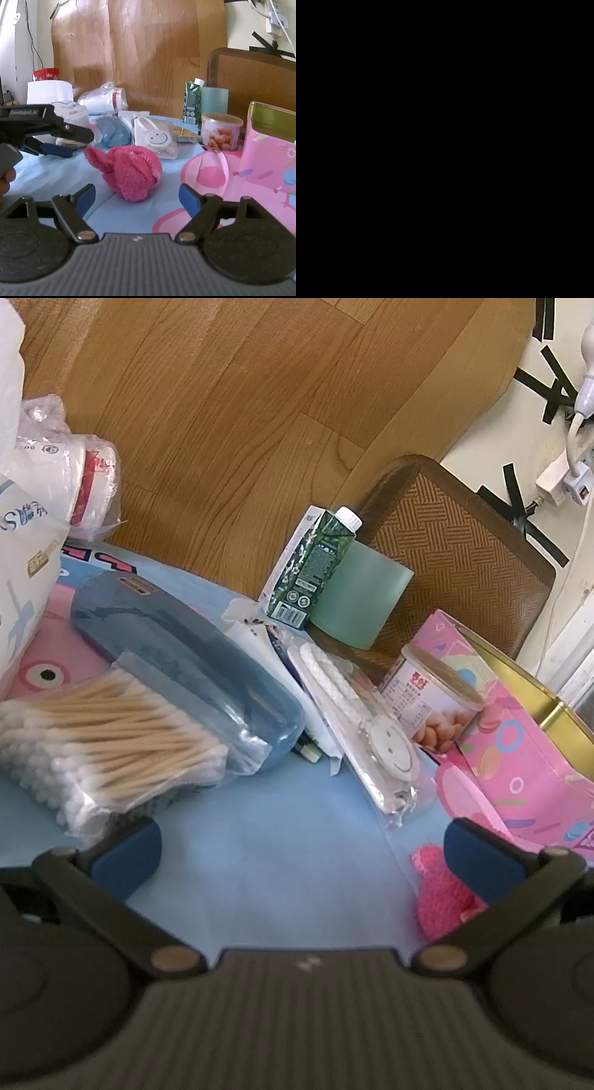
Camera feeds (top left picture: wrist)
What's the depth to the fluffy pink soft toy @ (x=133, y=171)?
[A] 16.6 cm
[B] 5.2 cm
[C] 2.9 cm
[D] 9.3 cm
A

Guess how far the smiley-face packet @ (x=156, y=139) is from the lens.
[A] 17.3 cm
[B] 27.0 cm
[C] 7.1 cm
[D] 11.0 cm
B

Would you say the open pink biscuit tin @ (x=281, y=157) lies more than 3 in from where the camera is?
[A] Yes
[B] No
A

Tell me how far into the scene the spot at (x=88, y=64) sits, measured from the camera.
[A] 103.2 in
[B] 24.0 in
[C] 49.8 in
B

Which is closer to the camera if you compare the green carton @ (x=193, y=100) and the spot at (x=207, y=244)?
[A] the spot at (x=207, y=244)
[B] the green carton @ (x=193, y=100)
A

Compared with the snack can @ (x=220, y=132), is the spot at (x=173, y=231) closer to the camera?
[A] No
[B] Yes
B

